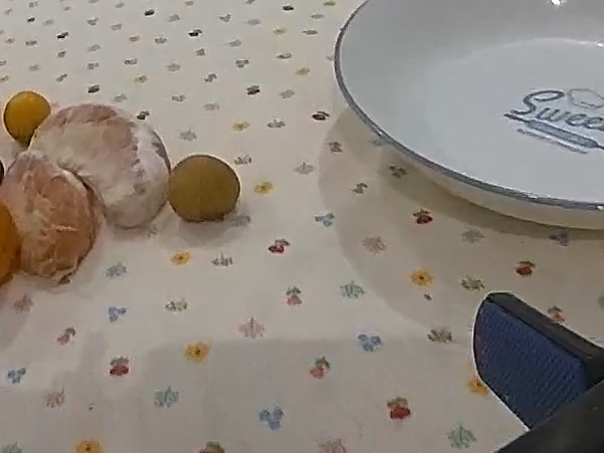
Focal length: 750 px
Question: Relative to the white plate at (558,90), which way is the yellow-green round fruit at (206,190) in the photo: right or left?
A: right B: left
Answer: B

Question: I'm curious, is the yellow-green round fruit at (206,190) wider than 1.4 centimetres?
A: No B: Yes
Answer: B

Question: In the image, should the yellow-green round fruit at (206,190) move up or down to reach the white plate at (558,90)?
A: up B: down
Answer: A

